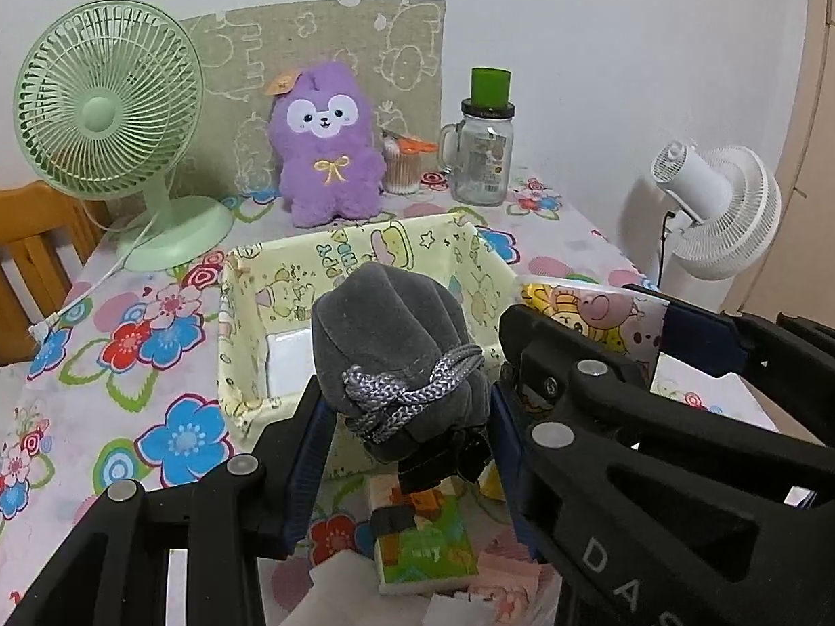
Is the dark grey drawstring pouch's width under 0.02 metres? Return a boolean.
False

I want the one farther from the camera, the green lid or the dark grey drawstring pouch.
green lid

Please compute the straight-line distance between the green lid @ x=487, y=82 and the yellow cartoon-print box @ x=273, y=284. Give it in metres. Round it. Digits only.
0.36

